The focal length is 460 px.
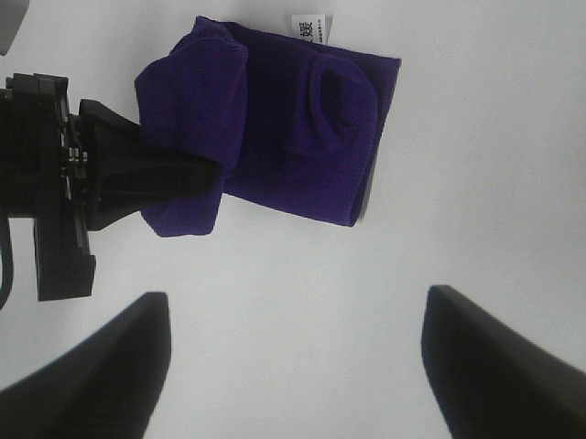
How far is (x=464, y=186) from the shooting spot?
308 mm

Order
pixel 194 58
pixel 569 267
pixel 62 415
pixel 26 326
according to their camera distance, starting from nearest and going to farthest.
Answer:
pixel 62 415 → pixel 194 58 → pixel 569 267 → pixel 26 326

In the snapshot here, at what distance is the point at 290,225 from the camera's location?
1.142 ft

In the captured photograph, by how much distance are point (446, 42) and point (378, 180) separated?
0.333ft

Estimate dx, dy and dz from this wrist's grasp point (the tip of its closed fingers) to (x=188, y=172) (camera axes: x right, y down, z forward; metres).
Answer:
(-0.060, -0.049, 0.141)

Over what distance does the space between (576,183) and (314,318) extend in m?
0.20

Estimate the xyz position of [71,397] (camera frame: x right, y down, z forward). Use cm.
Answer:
(-3.4, 3.0, 7.2)

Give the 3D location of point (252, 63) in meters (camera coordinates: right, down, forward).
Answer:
(-0.029, -0.099, 0.325)

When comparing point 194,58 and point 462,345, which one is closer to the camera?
point 462,345

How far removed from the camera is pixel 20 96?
0.22 m

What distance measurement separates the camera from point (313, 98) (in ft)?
1.00

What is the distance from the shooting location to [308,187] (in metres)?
0.32

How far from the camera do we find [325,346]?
34.5 cm

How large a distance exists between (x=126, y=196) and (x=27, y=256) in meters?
0.24

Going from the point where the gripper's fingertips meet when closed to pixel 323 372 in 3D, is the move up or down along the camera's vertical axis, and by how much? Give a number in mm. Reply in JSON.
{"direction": "down", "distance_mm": 96}

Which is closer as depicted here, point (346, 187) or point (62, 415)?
point (62, 415)

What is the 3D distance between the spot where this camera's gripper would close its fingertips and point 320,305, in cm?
22.9

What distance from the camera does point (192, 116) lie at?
259mm

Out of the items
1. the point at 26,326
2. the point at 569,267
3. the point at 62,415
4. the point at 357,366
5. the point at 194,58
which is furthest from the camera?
the point at 26,326

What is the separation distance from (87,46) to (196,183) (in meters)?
0.21

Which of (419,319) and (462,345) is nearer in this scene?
(462,345)

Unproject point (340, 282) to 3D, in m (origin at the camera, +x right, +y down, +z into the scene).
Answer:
(0.035, 0.058, 0.338)

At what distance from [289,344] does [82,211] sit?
0.616 ft

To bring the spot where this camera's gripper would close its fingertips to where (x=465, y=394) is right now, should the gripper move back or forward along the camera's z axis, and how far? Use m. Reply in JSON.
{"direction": "back", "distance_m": 0.023}

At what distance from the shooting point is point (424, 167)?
0.32 m

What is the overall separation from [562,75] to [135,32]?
31.7cm

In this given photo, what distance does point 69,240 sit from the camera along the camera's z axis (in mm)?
230
